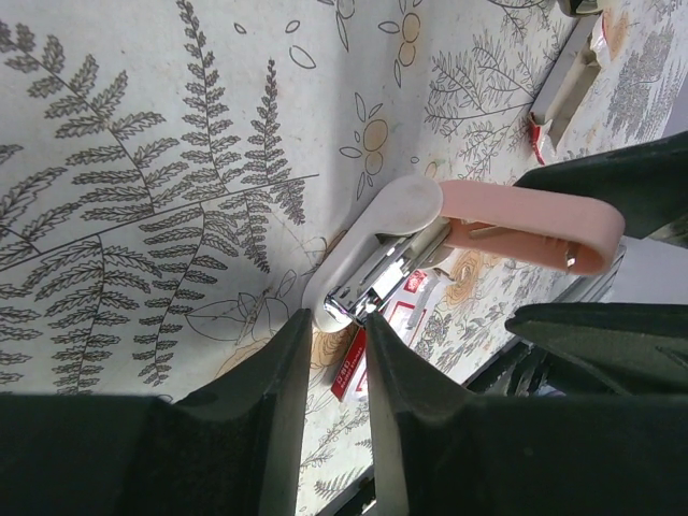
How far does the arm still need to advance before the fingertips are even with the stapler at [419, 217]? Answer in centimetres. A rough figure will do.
Approx. 2 cm

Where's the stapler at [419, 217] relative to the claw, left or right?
Right

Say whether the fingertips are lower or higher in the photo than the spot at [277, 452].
Higher

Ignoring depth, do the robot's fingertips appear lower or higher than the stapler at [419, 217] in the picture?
Lower

